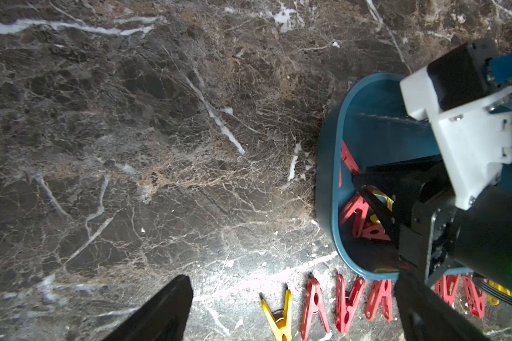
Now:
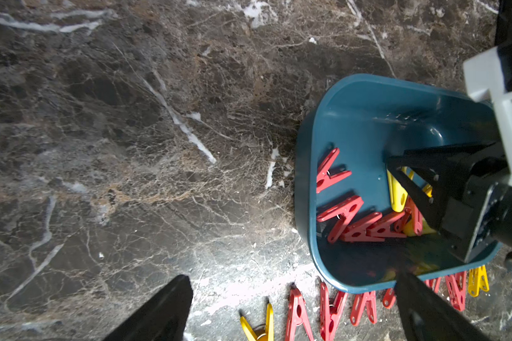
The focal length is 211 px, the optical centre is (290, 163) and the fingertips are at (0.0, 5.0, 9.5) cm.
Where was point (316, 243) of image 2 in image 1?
[337, 229]
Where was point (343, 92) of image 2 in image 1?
[363, 93]
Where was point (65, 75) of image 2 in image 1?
[122, 71]
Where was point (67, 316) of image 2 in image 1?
[112, 282]
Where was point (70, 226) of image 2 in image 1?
[119, 202]
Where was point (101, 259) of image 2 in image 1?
[143, 234]
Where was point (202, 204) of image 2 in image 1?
[231, 191]
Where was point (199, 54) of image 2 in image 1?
[233, 56]
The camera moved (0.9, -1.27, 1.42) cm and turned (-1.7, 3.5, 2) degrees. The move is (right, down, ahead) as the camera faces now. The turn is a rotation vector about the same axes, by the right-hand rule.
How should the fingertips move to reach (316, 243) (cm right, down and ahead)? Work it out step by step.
In image 1: (337, 229)
Lens distortion: small
Without the rotation = (337, 229) rotated by (1.7, -3.5, -2) degrees = (325, 220)
Disparity in y = 220 - 243 = -23 px
Pixels from centre = 220 - 163 = 57 px
Depth = (focal length * move down - pixels from centre * move ahead) / disparity = (211 * (-1.27) - 57 * 1.42) / (-23) = (-267.97 - 80.94) / (-23) = -348.91 / (-23) = 15.2 cm
Right of the camera: about 1.8 cm
Down from the camera: about 5.4 cm
Offset = (right, down, depth) - fingertips = (1.8, 5.4, 15.2) - (0.0, 5.0, 9.5) = (1.8, 0.4, 5.7) cm
If I closed now, would that point be between the fingertips? no
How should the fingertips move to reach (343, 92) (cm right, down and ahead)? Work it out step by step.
In image 1: (363, 93)
Lens distortion: small
Without the rotation = (363, 93) rotated by (1.7, -3.5, -2) degrees = (347, 85)
Disparity in y = 85 - 92 = -7 px, too small to triangulate
Depth: about 17.8 cm
Right of the camera: about 4.5 cm
Down from the camera: about -5.6 cm
Offset = (right, down, depth) - fingertips = (4.5, -5.6, 17.8) - (0.0, 5.0, 9.5) = (4.5, -10.6, 8.3) cm
If I closed now, would that point be between the fingertips? no
